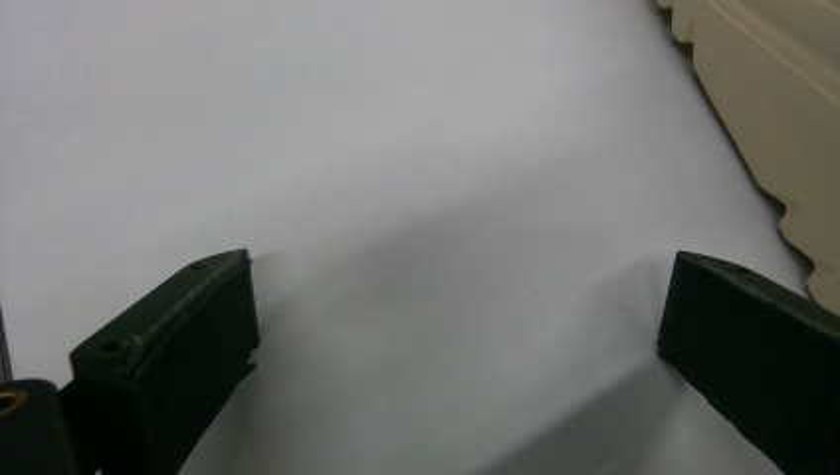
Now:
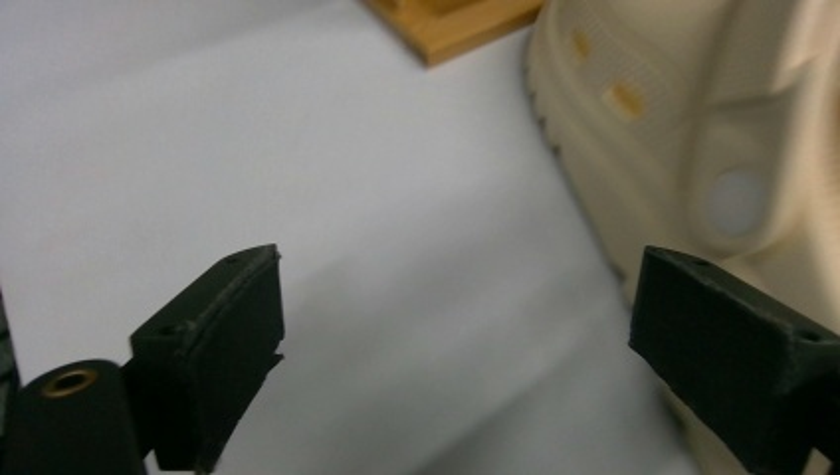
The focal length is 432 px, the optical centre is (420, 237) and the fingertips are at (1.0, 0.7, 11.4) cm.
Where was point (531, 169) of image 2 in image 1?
[651, 70]
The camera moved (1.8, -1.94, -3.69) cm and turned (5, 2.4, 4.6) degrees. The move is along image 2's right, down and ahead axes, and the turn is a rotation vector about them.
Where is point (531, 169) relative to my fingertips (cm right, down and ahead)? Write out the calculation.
In image 1: (651, 70)
Lens distortion: small
Without the rotation = (651, 70) rotated by (-5, -2.4, -4.6) degrees = (610, 99)
Disparity in x = 610 - 531 = 79 px
Pixels from centre = 610 - 420 = 190 px
Depth = (focal length * move right - pixels from centre * move ahead) / disparity = (432 * 1.8 - 190 * (-3.69)) / 79 = (777.6 - (-701.1)) / 79 = 1478.7 / 79 = 18.7 cm
Right of the camera = (x - centre x) * depth / focal length = (531 - 420) * 18.7 / 432 = 4.8 cm
Down from the camera = (y - centre y) * depth / focal length = (169 - 237) * 18.7 / 432 = -2.9 cm
Offset = (right, down, depth) - fingertips = (4.8, -2.9, 18.7) - (1.0, 0.7, 11.4) = (3.8, -3.6, 7.3) cm
Would the fingertips close on that exact spot? no
